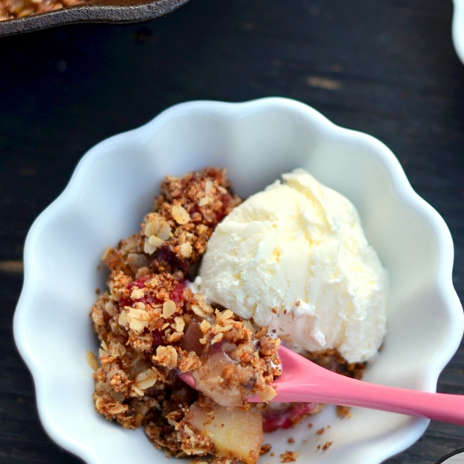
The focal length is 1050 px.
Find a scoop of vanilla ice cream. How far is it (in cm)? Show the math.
Position in the image: (300, 268)
Edge pixels: (232, 212), (383, 336)
Size in pixels = √((383 - 232)² + (336 - 212)²) = 195 px
True size ≈ 5.5 cm
Distance from the camera = focal length · true size / size in pixels = 1050 · 5.5 / 195 = 29.6 cm
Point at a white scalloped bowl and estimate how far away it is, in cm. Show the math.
Position in the image: (251, 167)
Edge pixels: (21, 351), (451, 252)
Size in pixels = √((451 - 21)² + (351 - 252)²) = 441 px
True size ≈ 12.7 cm
Distance from the camera = focal length · true size / size in pixels = 1050 · 12.7 / 441 = 30.2 cm
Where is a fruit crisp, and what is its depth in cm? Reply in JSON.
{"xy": [187, 337], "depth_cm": 28.8}
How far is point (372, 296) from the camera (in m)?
0.303
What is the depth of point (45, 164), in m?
0.341
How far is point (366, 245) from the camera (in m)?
0.313
